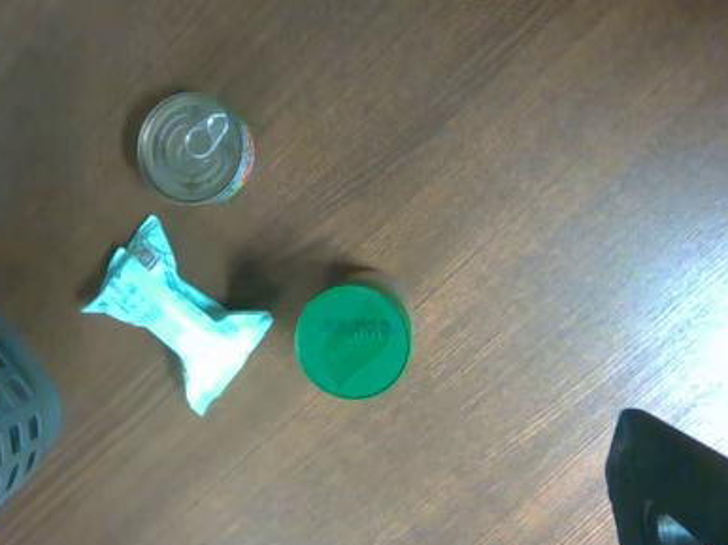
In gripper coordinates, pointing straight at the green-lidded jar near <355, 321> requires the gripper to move down.
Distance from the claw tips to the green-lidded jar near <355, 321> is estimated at 10.0 inches.
